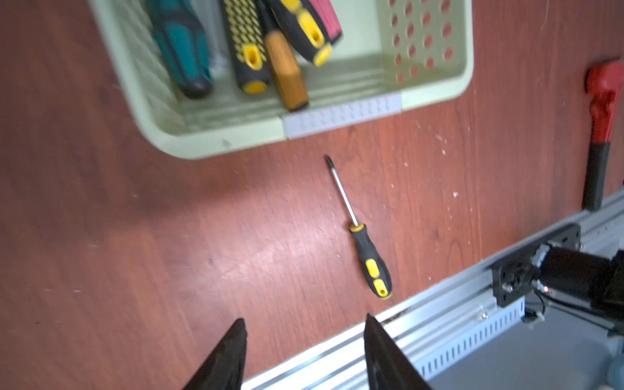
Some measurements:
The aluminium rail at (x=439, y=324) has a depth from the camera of 300 mm.
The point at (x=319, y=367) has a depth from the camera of 247 mm.
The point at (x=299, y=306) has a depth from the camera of 230 mm.
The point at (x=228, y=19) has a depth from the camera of 155 mm.
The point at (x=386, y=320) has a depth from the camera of 270 mm.
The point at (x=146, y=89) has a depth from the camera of 106 mm.
